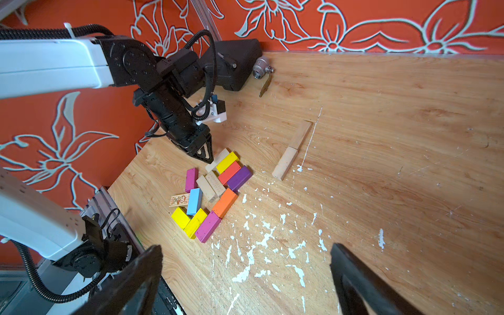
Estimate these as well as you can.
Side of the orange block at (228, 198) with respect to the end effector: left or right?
Left.
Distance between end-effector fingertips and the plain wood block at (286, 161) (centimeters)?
Roughly 32.0 cm.
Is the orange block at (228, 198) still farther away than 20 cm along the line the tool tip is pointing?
Yes.
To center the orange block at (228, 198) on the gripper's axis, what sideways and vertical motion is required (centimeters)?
4.5 cm to the left, 18.1 cm down.
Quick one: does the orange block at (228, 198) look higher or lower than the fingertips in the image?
Higher.
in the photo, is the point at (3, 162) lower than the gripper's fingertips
No.
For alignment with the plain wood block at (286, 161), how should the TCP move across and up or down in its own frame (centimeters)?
8.7 cm to the right, 10.6 cm down.
